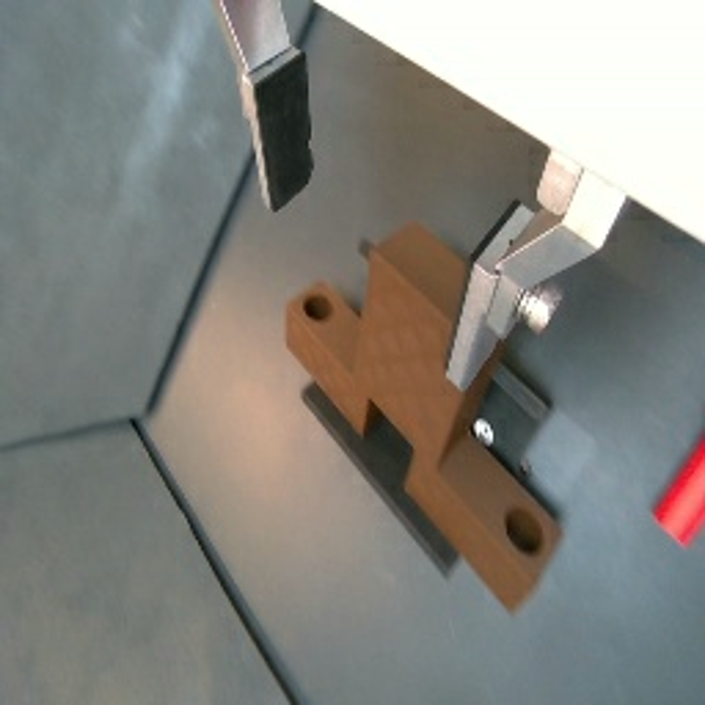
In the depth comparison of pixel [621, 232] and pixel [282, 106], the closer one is pixel [282, 106].
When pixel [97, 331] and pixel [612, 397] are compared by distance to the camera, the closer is pixel [612, 397].
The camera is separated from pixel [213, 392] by 0.36 metres.
